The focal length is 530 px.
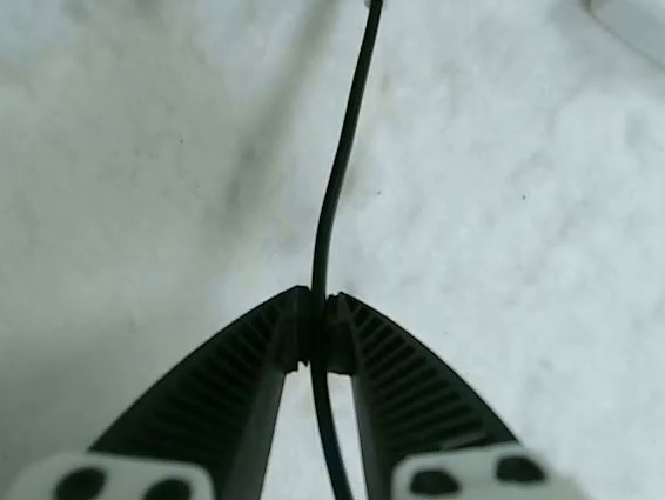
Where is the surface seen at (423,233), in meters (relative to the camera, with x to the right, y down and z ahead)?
(0.028, -0.005, 0.166)

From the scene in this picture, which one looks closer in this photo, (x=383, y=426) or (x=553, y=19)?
(x=383, y=426)

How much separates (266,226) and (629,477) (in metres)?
0.140

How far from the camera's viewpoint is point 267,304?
125mm

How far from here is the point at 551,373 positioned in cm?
17.0

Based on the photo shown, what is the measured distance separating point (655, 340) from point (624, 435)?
32 mm

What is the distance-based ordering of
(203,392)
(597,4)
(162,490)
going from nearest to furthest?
(162,490)
(203,392)
(597,4)

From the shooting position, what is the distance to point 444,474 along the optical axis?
3.02 inches

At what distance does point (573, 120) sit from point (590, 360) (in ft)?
0.247

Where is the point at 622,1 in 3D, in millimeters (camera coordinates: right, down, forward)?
(81, -69, 147)

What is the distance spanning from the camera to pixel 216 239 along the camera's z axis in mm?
165

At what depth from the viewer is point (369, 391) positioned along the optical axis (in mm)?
99

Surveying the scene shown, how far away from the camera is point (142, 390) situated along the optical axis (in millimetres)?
168

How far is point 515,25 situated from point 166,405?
0.146 meters

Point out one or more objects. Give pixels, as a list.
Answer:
- black cable (347,150)
- black cord (338,180)

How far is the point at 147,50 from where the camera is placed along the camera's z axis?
16.1 centimetres

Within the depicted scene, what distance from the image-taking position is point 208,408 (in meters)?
0.092

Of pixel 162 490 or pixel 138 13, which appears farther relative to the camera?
pixel 138 13
